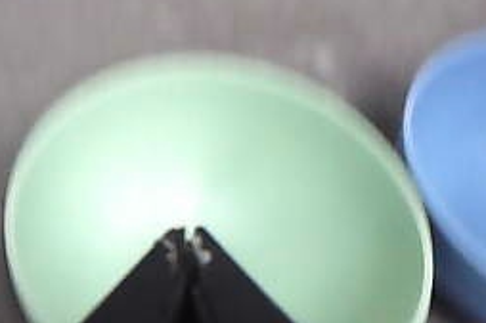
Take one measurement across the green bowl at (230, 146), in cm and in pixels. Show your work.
Physical span ≈ 15.1 cm
Edges: (9, 185), (427, 235)
Span in pixels = √((427 − 9)² + (235 − 185)²) = 421 px
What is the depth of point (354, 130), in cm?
34.0
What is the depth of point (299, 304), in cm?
34.8
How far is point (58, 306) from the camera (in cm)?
29.8
